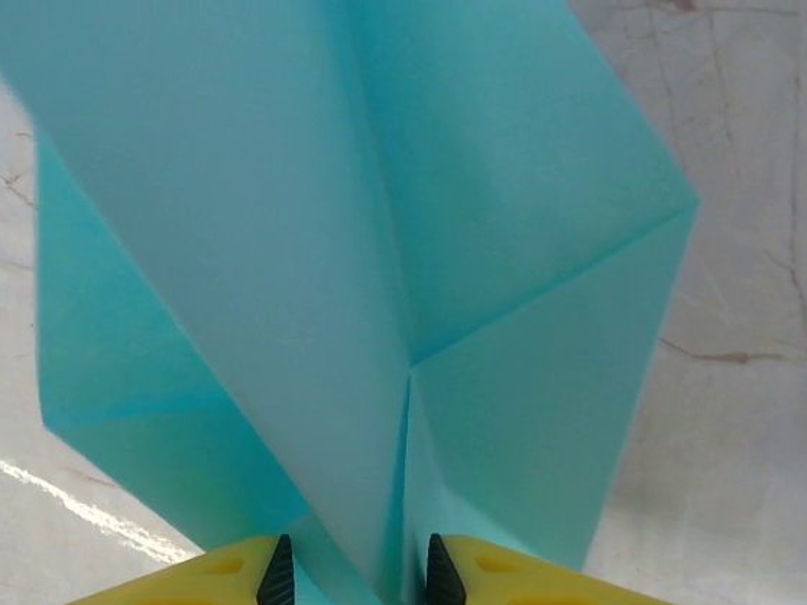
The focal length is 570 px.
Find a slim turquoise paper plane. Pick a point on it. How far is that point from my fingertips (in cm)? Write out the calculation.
Where the fingertips would meet: pixel (359, 563), depth ≈ 9.3 cm
Slim turquoise paper plane: pixel (362, 242), depth ≈ 9.6 cm
Forward = object depth - fingertip depth = 9.6 - 9.3 = 0.3 cm
Right of the fingertips ≈ 0.1 cm
Down from the fingertips ≈ -5.3 cm
Distance = sqrt(forward^2 + right^2 + down^2) = sqrt(0.3^2 + 0.1^2 + (-5.3)^2) = 5.3 cm
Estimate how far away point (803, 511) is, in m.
0.097
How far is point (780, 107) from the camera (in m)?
0.081
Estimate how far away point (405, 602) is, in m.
0.097
